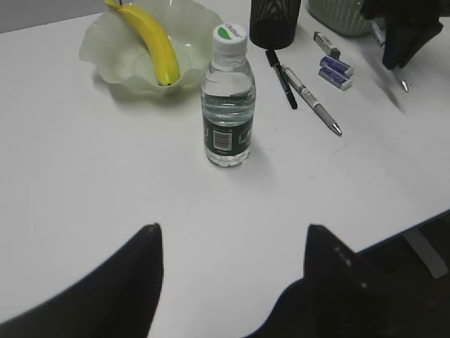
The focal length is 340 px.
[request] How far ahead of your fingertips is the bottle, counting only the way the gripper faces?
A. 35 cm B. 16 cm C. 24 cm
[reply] C. 24 cm
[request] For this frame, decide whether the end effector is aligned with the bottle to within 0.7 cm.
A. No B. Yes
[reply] A. No
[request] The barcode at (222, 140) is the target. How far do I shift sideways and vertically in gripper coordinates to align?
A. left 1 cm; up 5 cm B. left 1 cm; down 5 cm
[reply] B. left 1 cm; down 5 cm
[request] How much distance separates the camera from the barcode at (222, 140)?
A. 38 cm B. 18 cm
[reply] A. 38 cm
